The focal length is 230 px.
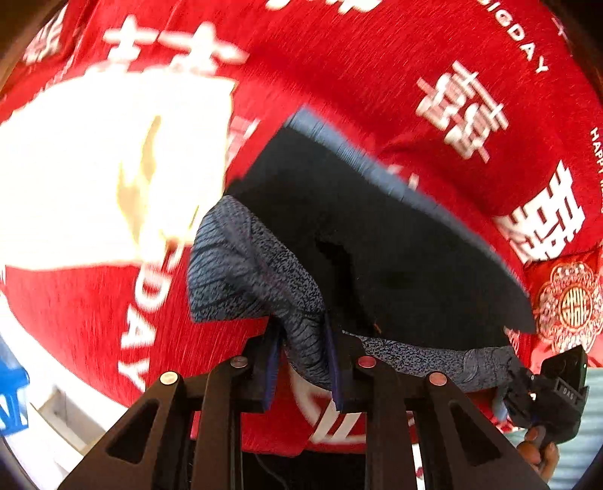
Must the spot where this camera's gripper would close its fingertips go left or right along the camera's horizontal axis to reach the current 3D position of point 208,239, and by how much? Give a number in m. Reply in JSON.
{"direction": "left", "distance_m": 0.043}

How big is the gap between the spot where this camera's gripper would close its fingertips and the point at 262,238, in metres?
0.05

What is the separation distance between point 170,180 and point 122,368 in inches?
7.69

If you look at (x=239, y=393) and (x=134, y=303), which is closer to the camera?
(x=239, y=393)

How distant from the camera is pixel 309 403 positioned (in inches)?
8.29

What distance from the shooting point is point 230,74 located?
0.29 m

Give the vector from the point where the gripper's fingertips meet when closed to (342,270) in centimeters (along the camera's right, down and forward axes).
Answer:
(4.1, -2.0, 11.3)

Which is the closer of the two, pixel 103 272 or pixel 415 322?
pixel 103 272

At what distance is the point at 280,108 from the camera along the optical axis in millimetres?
303

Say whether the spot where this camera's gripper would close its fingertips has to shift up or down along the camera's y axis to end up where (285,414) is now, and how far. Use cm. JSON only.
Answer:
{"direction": "down", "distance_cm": 13.2}

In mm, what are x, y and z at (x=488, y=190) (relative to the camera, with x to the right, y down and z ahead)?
(387, -138, 360)

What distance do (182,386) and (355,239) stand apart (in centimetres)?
23.3

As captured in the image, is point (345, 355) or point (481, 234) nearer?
point (345, 355)

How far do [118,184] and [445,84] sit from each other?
47.6 centimetres

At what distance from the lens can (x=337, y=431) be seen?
0.23m

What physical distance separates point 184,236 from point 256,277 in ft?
0.43

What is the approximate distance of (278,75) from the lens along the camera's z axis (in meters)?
0.30

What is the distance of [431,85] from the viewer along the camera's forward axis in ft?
0.87

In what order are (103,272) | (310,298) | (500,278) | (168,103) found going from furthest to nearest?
1. (500,278)
2. (168,103)
3. (103,272)
4. (310,298)

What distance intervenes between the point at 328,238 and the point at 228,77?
32.0 centimetres

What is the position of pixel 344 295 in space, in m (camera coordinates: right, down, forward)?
(0.042, 0.040, 0.236)

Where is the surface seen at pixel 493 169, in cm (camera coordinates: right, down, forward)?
(36.7, -16.9, 31.4)

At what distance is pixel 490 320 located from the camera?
0.34 metres

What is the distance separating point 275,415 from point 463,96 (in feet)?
1.75

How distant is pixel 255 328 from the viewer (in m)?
0.20

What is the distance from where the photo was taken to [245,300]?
106mm

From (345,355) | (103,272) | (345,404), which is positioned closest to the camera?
(345,404)
